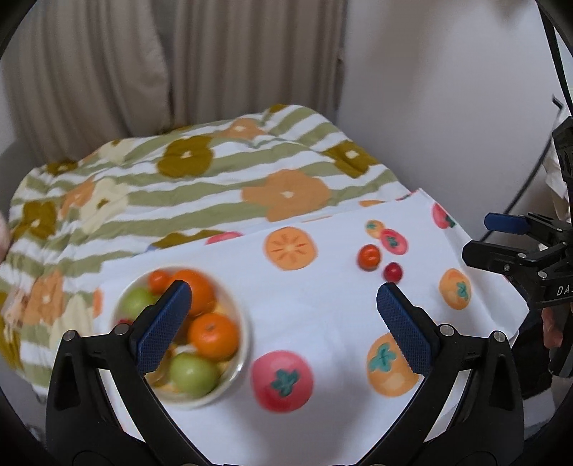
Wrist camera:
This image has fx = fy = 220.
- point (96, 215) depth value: 59 cm
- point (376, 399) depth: 19 cm
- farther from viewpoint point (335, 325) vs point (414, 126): point (414, 126)
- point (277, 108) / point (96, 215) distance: 99 cm
